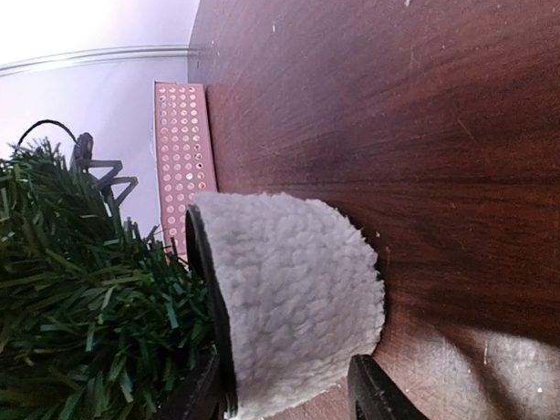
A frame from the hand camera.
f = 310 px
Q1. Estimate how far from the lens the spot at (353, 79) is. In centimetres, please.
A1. The spot at (353, 79) sits about 12.1 cm away.

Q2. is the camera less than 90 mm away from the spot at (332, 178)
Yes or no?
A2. no

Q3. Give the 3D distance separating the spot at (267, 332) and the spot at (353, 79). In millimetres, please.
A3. roughly 104 mm

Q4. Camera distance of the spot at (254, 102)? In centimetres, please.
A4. The spot at (254, 102) sits about 24.1 cm away.

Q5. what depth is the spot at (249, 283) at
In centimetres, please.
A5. Maybe 9.3 cm.

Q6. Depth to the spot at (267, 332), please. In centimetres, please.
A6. Looks like 9.1 cm.

